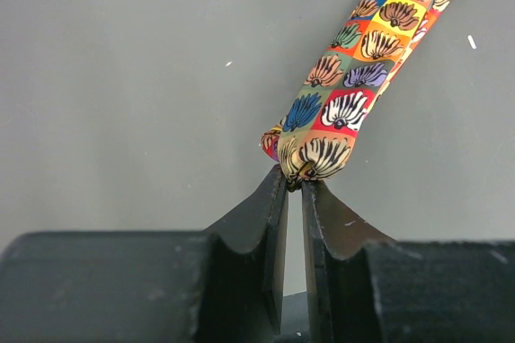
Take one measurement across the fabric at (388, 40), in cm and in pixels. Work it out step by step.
True size ≈ 3.5 cm
Edges: (351, 15), (409, 55)
Size in pixels = √((409 - 351)² + (55 - 15)²) = 70 px
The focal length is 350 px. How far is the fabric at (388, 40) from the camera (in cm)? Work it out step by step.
Distance from the camera = focal length × true size / size in pixels = 350 × 3.5 / 70 = 17.5 cm
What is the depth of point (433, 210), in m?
0.204
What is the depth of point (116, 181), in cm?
22.2
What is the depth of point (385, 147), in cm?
20.7
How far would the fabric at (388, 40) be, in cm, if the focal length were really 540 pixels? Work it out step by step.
Distance from the camera = focal length × true size / size in pixels = 540 × 3.5 / 70 = 27.0 cm
